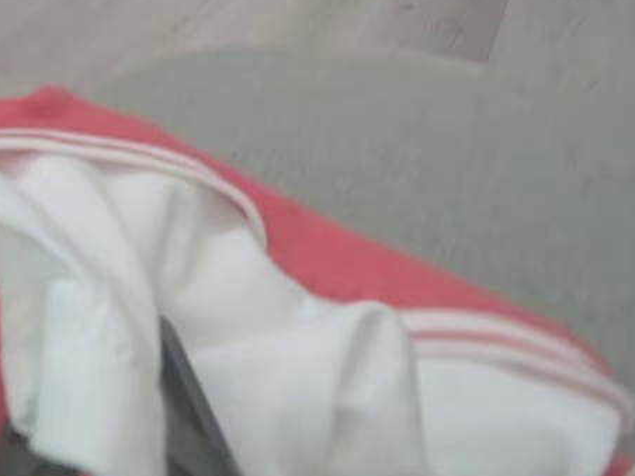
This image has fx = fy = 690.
Compute the depth of the point at (304,6) in camera coordinates. (in cm) Digits only.
122.9
The point at (173,76) vs the point at (238,143): is the first one nearer the camera?
Nope.
What's the range from the camera to the point at (614,367)? (in cm) Digits only.
18.7
what depth is the point at (11,73) at
(in cm) Digits only.
97.5
If I'm looking through this camera, how far away is the point at (571,306)? (in cm) Digits only.
20.1
Range to the point at (540,173)? (in cm) Digits only.
25.1
